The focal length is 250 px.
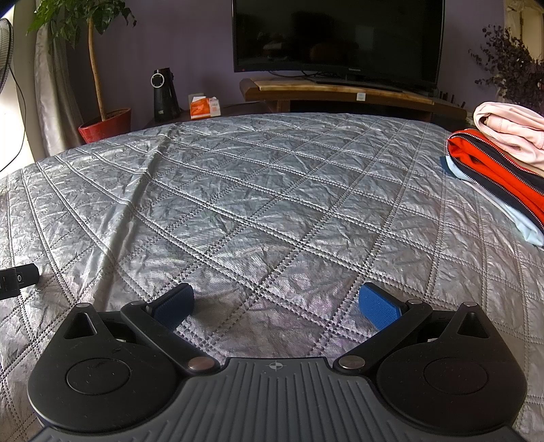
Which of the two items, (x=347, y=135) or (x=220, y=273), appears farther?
(x=347, y=135)

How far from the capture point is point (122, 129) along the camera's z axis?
2.816ft

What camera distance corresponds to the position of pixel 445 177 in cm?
29.5

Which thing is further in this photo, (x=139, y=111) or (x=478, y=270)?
(x=139, y=111)

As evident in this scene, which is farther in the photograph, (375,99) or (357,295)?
(375,99)

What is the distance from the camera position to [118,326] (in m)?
0.07

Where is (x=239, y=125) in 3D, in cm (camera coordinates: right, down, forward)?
(-6.7, -18.9, 42.8)

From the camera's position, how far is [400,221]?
0.22m

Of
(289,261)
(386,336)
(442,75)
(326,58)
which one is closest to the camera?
(386,336)

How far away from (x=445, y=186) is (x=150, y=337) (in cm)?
34.5

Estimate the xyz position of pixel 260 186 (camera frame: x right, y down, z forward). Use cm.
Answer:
(-1.7, -4.6, 26.4)

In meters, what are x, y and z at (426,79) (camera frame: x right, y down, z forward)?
(0.807, -0.816, 1.015)

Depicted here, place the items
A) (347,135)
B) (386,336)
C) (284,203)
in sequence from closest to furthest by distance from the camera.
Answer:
(386,336), (284,203), (347,135)

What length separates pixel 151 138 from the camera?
15.51 inches

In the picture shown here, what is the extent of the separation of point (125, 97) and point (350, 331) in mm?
1484

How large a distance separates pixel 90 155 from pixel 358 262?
0.49 metres

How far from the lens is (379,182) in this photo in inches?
10.74

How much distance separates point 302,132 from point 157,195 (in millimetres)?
262

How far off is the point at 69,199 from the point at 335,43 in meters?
1.13

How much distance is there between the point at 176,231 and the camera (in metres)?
0.21

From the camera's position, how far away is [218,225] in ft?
0.69

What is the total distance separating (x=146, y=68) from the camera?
100.3 cm

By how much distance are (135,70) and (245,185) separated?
1292mm
